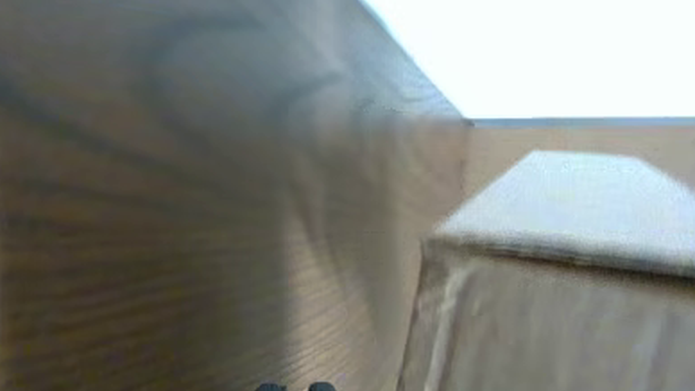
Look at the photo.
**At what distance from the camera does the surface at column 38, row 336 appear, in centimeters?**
Roughly 16.3 cm.

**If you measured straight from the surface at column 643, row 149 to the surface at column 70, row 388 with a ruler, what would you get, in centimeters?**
roughly 85.5 cm

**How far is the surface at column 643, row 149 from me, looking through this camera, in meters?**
0.857 m from the camera.

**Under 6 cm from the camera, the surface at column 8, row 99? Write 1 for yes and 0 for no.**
0

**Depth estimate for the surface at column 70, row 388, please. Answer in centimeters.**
It's about 17.5 cm away.

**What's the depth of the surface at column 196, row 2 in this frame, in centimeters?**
23.4 cm or so.

